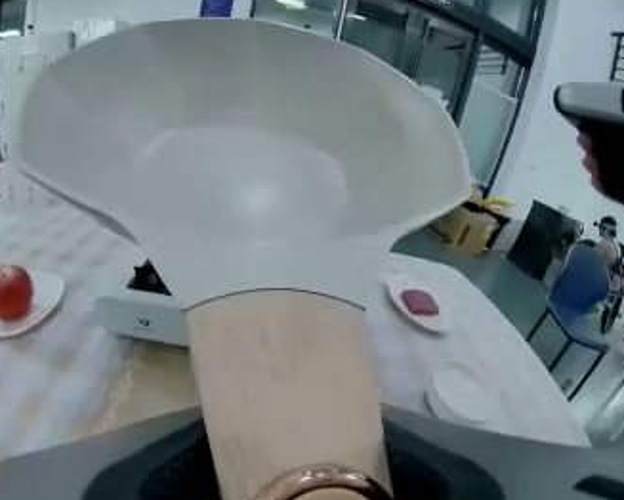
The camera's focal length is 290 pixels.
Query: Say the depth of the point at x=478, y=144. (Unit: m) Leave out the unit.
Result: 3.81
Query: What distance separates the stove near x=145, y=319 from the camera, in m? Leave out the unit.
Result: 0.33
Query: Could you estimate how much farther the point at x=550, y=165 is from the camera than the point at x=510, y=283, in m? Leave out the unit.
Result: 0.71
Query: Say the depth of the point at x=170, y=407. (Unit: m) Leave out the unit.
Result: 0.29
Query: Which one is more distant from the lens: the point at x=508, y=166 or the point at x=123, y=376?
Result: point at x=508, y=166
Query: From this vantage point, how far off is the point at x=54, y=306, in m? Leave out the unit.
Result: 0.35
